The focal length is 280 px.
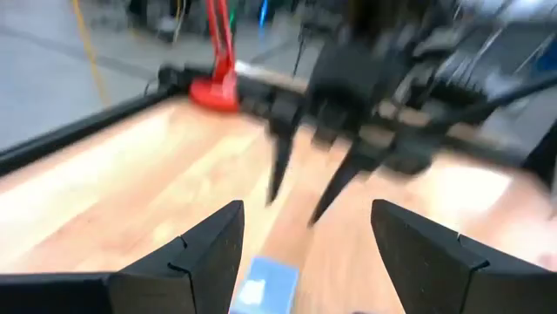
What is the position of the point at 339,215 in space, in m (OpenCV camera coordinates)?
(0.076, 0.070, 0.362)

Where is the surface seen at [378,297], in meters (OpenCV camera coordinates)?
(0.095, 0.134, 0.273)

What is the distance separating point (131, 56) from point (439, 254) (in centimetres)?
379.5

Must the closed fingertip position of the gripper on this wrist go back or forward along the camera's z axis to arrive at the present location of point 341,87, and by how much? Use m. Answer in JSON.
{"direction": "forward", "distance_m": 0.087}

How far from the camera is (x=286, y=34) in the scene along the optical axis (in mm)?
5200

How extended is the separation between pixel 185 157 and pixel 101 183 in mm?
111

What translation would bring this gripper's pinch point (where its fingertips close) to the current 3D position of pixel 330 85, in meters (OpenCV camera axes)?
(0.025, -0.072, 0.089)

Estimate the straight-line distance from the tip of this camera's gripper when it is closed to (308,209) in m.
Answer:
0.257

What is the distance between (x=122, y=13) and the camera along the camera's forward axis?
13.860 feet

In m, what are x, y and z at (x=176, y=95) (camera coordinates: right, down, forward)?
(-0.213, -0.131, 0.573)

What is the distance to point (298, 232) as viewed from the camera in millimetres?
326

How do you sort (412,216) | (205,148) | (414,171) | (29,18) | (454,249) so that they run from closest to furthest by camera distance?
(454,249), (412,216), (414,171), (205,148), (29,18)

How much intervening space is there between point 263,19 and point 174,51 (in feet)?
8.112

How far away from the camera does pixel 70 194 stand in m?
0.313

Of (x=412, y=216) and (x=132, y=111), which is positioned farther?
(x=132, y=111)

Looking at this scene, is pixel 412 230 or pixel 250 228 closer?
pixel 412 230

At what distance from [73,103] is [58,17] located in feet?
8.822

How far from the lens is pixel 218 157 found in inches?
16.60

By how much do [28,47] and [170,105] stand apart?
3.474 m

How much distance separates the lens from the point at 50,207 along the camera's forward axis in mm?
294

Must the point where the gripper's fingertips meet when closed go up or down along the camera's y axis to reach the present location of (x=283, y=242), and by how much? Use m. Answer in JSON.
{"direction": "down", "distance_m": 0.071}

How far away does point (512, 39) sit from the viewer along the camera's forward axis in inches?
56.98

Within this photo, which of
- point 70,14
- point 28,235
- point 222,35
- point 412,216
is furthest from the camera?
point 70,14

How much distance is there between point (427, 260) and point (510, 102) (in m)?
0.593

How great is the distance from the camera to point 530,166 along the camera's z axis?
0.551m

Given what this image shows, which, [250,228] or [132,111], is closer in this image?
[250,228]

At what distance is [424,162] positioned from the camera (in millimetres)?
227
